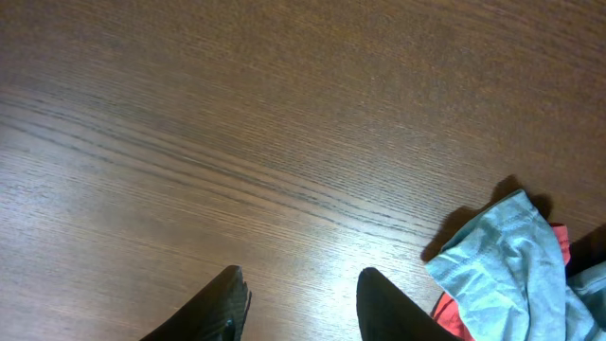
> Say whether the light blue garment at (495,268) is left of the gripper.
No.
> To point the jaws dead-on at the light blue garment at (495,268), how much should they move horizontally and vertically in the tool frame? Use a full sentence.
To center the light blue garment at (495,268) on the tool axis, the gripper moves 15 cm right and 10 cm down.
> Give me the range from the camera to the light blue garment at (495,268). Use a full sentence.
Along the camera's viewing axis, the light blue garment at (495,268) is 24 cm out.
